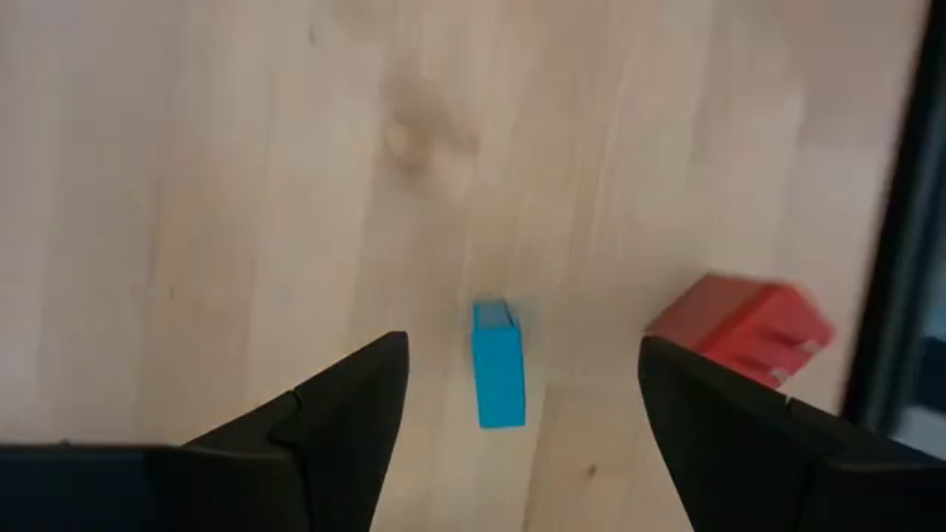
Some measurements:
1. how about the teal block at (497, 364), up or down from the gripper axis in the gripper cam?
down
2. whats the distance gripper tips -> the red block at (739, 328)
97 mm
3. Ignoring left-right and up-down, how far ahead of the fingers along the tool axis is the teal block at (497, 364)?
40 mm
4. What is the lateral distance, with direction, from the gripper tips to the teal block at (497, 364)?
4 mm to the left
